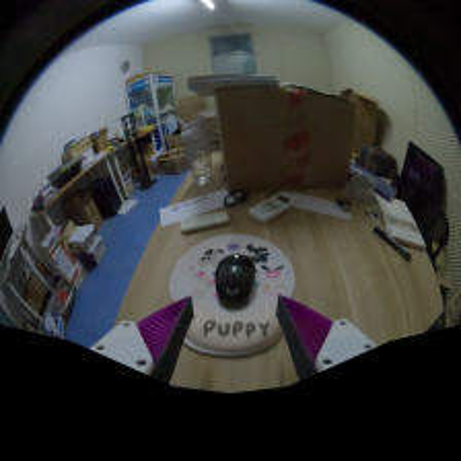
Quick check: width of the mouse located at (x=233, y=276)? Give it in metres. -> 0.063 m
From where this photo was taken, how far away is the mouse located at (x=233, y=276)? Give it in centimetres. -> 28.0 cm
